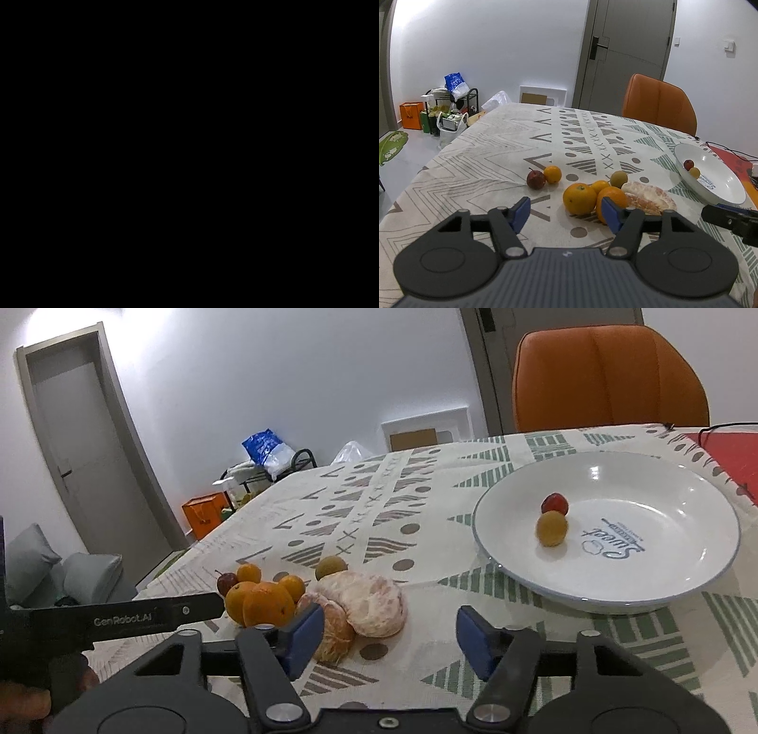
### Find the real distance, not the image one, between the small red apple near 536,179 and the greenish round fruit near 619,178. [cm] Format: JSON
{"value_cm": 11.7}

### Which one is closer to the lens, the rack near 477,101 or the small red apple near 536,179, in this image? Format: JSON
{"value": "small red apple"}

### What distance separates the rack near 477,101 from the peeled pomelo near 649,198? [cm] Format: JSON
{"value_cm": 186.0}

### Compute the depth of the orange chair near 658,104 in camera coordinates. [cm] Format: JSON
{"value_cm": 77.8}

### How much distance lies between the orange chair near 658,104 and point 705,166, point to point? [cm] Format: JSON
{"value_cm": 54.5}

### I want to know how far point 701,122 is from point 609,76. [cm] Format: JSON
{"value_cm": 94.3}

